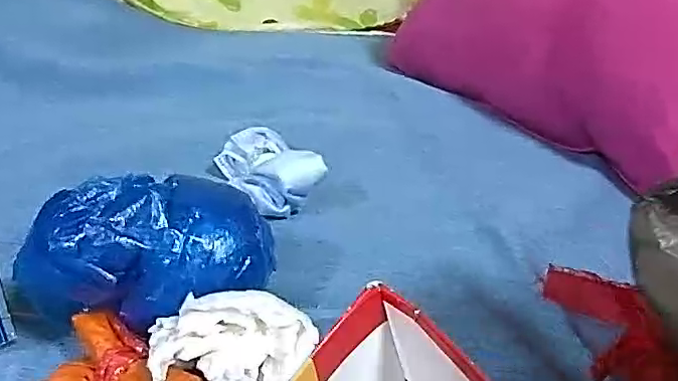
Input: If you swept your gaze across the photo from one side edge to the other, which edge, right or left, should you start from to reach the blue plastic bag at pixel column 129, row 245 as early as possible?
Output: left
Input: Which direction, left or right, would a camera pan that heads toward the blue plastic bag at pixel column 129, row 245?
Output: left
